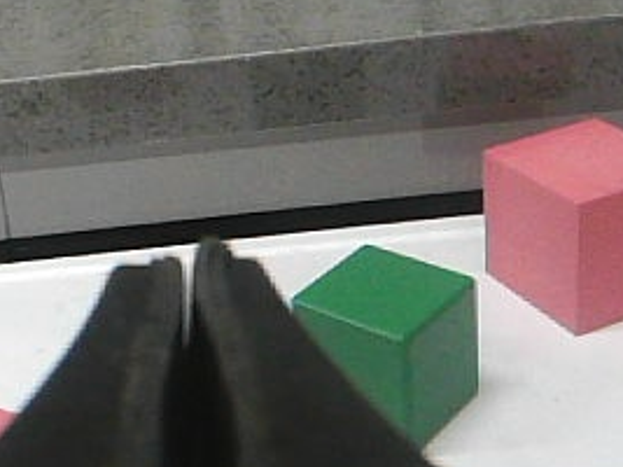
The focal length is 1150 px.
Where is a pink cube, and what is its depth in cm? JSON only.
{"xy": [589, 204], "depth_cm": 44.2}
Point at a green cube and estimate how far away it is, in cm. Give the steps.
Pixel: (393, 318)
Endpoints: (344, 259), (473, 395)
Size in the image = √((473 - 344)² + (395 - 259)²) = 187 px
True size ≈ 6.7 cm
Depth = focal length × true size / size in the image = 1150 × 6.7 / 187 = 41.2 cm
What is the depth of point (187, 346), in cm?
10.5
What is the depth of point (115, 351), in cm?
9.2
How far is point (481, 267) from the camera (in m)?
0.515
